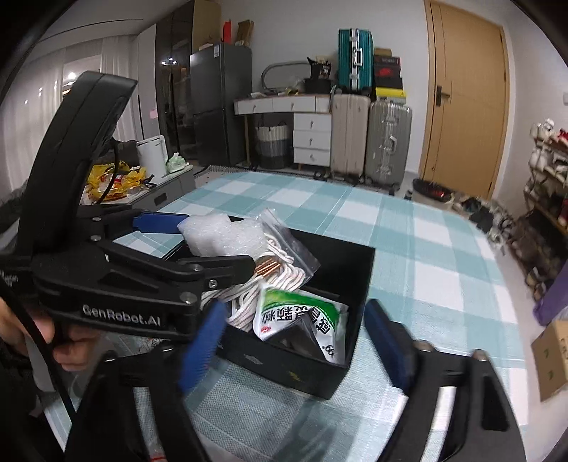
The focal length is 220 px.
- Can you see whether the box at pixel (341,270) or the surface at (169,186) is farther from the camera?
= surface at (169,186)
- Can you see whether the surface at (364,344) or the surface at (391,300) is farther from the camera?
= surface at (391,300)
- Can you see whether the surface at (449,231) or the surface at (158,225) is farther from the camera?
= surface at (449,231)
